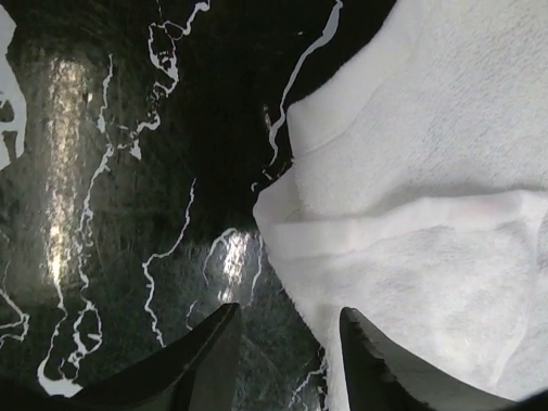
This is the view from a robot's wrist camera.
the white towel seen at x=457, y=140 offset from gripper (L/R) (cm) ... right: 6.8
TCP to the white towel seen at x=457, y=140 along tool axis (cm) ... 6.9
